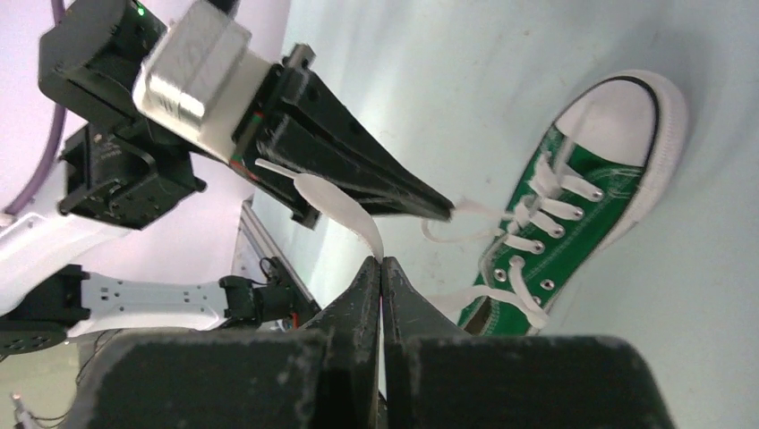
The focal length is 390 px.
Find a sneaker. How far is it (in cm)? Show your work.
Pixel: (601, 164)
Endpoints: (463, 307), (670, 81)
Span in the image = √((670 − 463)² + (307 − 81)²) = 306 px
Physical span ≈ 21.3 cm
Depth = focal length × physical span ÷ span in the image = 390 × 21.3 ÷ 306 = 27.1 cm
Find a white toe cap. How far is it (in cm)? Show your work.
Pixel: (612, 133)
Endpoints: (577, 99), (651, 137)
Span in the image = √((651 − 577)² + (137 − 99)²) = 83 px
Physical span ≈ 5.7 cm
Depth = focal length × physical span ÷ span in the image = 390 × 5.7 ÷ 83 = 26.8 cm
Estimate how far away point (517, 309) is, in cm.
29.4
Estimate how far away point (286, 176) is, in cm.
21.7
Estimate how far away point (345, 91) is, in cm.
56.9
